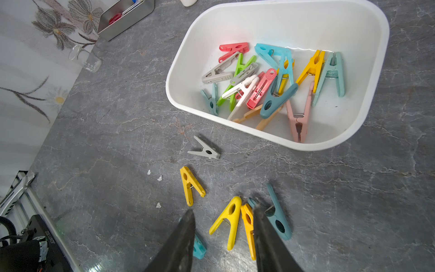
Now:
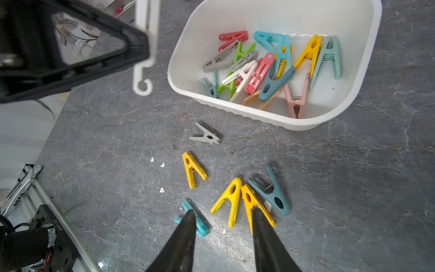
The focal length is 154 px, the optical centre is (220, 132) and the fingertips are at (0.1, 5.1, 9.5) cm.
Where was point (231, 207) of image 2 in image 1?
[230, 228]
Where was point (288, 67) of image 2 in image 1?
[291, 83]
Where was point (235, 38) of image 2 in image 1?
[236, 50]
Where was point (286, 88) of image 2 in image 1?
[288, 104]
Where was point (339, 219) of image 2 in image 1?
[343, 245]
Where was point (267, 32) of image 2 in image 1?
[268, 45]
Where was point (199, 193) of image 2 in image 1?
[196, 210]
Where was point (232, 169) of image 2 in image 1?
[232, 186]
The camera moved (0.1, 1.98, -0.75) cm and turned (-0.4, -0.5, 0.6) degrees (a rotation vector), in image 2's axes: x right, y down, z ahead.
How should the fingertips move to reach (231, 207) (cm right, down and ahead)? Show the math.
In image 1: (230, 228)
Lens distortion: small
Without the rotation = (230, 228) rotated by (0.4, 0.5, -0.6) degrees = (232, 226)
Parallax in y = 226 - 207 = 19 px
Pixels from centre = 226 - 132 = 94 px
Depth = (focal length · move down - pixels from centre · move ahead) / parallax = (154 · 1.98 - 94 · (-0.75)) / 19 = (304.92 - (-70.5)) / 19 = 375.42 / 19 = 19.8 cm
Right of the camera ≈ 1.5 cm
Down from the camera ≈ 9.1 cm
From the fingertips = (right, down, depth) - fingertips = (1.5, 9.1, 19.8) - (0.1, 5.1, 9.5) = (1.4, 4.0, 10.3) cm
Between the fingers? no
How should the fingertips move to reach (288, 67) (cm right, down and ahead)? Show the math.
In image 1: (291, 83)
Lens distortion: small, but non-square pixels can throw off triangulation
Estimated depth ≈ 20.9 cm
Right of the camera ≈ 9.3 cm
Down from the camera ≈ -8.2 cm
From the fingertips = (right, down, depth) - fingertips = (9.3, -8.2, 20.9) - (0.1, 5.1, 9.5) = (9.2, -13.3, 11.4) cm
Between the fingers? no
